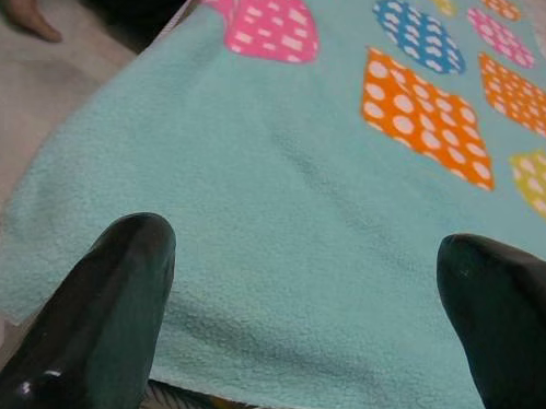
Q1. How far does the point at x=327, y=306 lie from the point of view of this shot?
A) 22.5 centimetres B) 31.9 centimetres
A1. A) 22.5 centimetres

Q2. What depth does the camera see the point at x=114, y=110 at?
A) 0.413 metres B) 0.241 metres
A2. B) 0.241 metres

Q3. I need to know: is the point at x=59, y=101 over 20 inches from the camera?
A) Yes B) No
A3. A) Yes

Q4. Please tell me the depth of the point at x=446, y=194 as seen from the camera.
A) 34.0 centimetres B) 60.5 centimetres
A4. A) 34.0 centimetres

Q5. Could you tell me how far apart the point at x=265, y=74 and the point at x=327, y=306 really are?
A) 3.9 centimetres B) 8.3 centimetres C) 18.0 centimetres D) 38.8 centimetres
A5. C) 18.0 centimetres

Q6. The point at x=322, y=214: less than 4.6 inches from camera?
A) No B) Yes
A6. A) No

